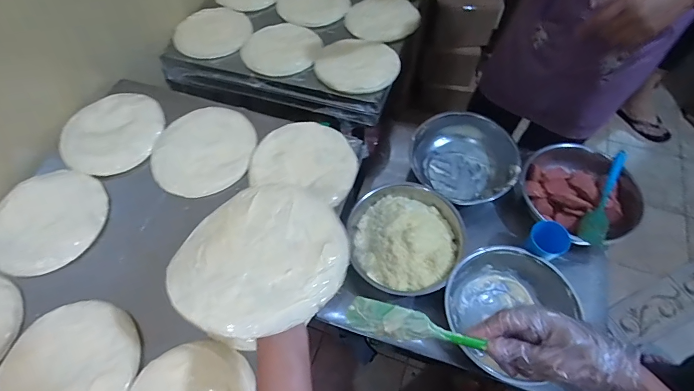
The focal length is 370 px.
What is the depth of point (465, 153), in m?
0.909
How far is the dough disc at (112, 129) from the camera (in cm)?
77.5
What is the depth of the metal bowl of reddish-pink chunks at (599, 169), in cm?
89.4
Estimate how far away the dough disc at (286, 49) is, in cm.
97.7
